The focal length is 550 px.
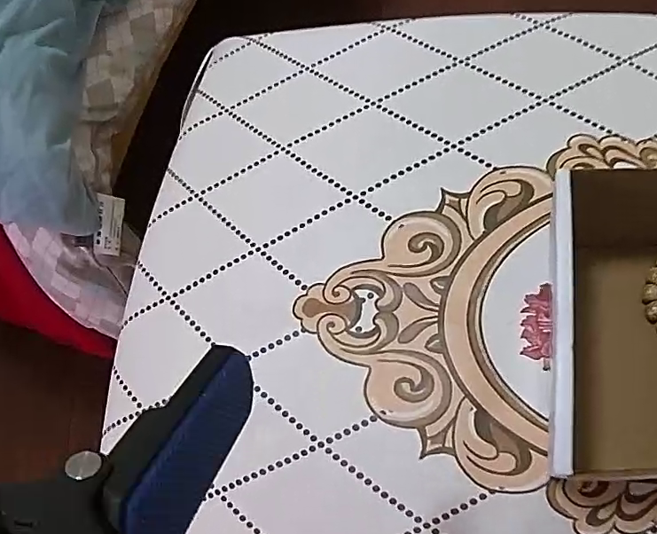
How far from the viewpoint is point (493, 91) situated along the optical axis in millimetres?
309

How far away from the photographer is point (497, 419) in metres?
0.237

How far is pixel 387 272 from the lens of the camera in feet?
0.929

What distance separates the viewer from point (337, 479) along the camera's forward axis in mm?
249

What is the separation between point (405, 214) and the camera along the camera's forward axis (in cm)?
29.4

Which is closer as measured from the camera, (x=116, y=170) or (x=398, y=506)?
(x=398, y=506)

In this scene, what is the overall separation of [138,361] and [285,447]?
0.344 ft

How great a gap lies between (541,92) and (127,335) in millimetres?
293

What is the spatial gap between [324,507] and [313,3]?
3.472ft

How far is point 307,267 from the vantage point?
0.299m

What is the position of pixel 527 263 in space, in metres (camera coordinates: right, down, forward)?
(0.099, 0.000, 0.261)

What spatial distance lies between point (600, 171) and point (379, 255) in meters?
0.128

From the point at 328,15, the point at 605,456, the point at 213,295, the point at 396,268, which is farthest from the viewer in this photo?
the point at 328,15

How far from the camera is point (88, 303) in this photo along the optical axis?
47.5 centimetres

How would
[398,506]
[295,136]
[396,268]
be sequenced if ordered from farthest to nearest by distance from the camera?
[295,136], [396,268], [398,506]

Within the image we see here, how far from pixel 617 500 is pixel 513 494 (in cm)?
4.7

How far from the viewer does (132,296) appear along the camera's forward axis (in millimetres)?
327

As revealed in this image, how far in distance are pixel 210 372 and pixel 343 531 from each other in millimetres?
172

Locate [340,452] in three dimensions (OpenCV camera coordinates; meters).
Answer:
(0.002, 0.089, 0.254)

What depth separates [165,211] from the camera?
34.7 centimetres

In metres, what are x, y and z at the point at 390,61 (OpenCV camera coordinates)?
(0.038, -0.136, 0.342)

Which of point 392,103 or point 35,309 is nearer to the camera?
point 392,103

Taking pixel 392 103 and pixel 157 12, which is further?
pixel 157 12
